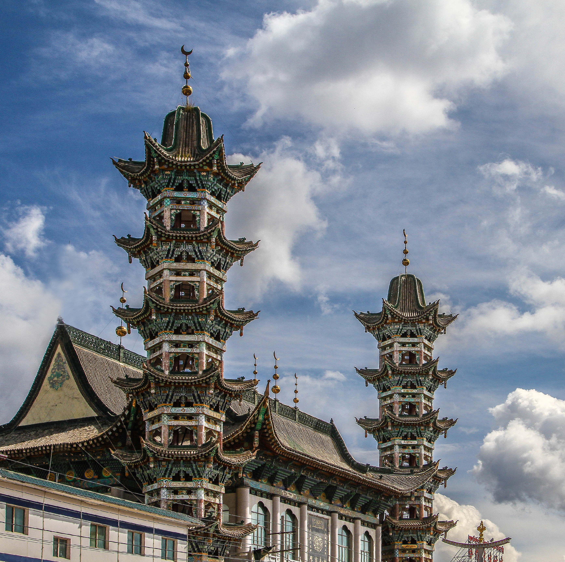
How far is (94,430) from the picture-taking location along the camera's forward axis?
58.3 metres

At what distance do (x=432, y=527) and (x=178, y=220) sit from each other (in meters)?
32.1

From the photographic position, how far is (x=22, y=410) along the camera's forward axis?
6284 cm

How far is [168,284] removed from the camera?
60.3 metres

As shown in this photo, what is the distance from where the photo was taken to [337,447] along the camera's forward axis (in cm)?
7906

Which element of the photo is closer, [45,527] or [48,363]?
[45,527]

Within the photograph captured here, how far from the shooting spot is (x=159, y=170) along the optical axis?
62.0 metres

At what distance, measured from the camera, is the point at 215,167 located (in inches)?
2447

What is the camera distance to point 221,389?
58062 mm

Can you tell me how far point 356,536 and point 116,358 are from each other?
811 inches

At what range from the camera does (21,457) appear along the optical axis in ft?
187

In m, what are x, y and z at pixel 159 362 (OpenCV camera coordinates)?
(-7.25, 4.76, 59.59)

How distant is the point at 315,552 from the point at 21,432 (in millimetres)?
20066

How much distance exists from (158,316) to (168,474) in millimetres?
9592

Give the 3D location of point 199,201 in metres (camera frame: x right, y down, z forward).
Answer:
(-5.05, -4.88, 61.91)

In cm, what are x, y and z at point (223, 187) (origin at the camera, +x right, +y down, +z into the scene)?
(-369, -585, 6344)

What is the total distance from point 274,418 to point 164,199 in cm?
1910

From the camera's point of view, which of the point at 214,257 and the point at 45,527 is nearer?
the point at 45,527

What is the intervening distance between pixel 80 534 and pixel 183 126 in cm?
2948

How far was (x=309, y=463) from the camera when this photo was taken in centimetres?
6381
